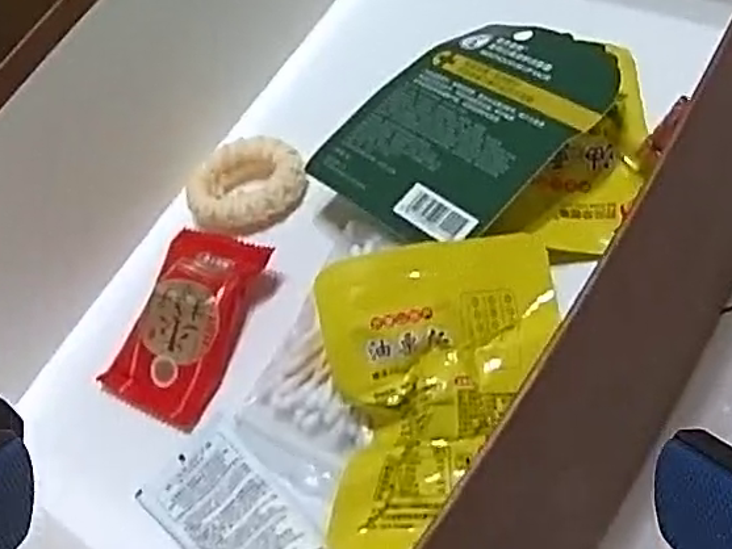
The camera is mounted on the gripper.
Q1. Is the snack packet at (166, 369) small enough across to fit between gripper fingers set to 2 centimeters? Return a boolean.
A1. false

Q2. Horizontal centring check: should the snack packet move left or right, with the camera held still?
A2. right

